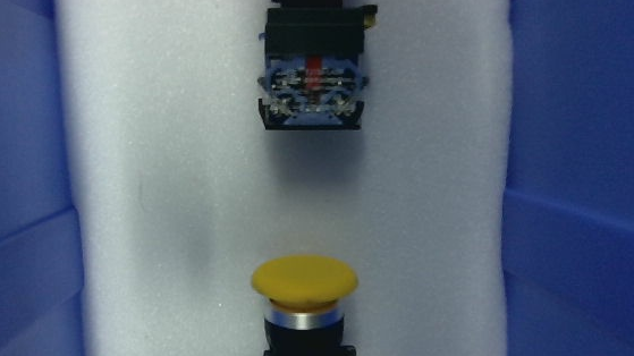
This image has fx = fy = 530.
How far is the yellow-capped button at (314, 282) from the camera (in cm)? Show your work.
True size ≈ 3.9 cm
Opposite edges: (252, 282), (356, 282)
Apparent size = 356 - 252 = 104 px
Depth = focal length · true size / apparent size = 530 · 3.9 / 104 = 19.9 cm
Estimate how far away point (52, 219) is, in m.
0.189
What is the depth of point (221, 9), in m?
0.199
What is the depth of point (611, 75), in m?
0.145
